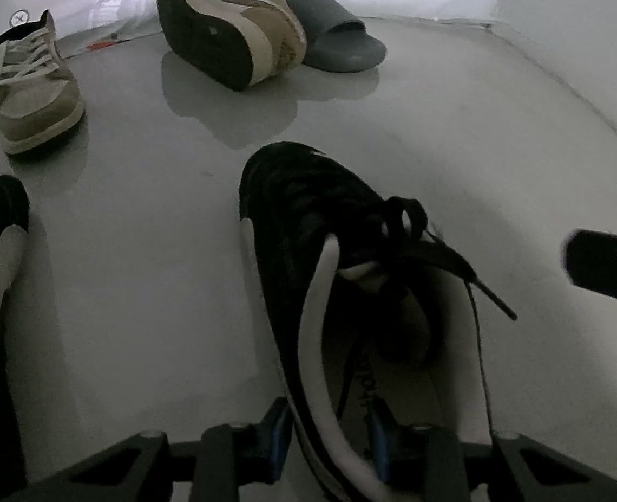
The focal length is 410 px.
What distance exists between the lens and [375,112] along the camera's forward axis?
38.1 centimetres

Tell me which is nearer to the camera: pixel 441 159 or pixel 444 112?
pixel 441 159

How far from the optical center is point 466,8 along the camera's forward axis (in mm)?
665

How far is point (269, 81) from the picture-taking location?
396 millimetres

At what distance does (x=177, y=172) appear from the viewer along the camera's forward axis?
29.3cm

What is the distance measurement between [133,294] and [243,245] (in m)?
0.07

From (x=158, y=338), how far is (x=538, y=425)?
0.23 metres

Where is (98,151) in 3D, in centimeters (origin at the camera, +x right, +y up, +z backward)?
(-17.7, 8.9, -30.2)

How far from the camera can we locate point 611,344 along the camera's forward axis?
0.796ft

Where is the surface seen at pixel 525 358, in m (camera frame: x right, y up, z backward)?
(0.141, -0.066, -0.227)

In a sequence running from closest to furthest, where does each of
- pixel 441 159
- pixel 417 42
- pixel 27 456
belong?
pixel 27 456 → pixel 441 159 → pixel 417 42

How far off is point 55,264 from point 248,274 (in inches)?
5.20

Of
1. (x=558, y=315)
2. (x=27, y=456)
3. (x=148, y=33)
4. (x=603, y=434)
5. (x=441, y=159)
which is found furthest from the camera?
(x=148, y=33)

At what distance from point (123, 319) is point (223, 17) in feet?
0.89

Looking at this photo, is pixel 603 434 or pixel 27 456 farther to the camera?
pixel 603 434

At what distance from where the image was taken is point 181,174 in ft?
0.95

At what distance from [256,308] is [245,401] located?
0.182ft

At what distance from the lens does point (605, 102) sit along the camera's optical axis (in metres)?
0.50

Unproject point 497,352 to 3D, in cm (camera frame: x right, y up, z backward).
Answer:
(11.9, -6.1, -22.7)

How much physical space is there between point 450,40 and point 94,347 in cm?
67.3

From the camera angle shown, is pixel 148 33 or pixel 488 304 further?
pixel 148 33

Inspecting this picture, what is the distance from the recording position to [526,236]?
0.984 feet

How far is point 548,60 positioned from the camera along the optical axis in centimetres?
58.1
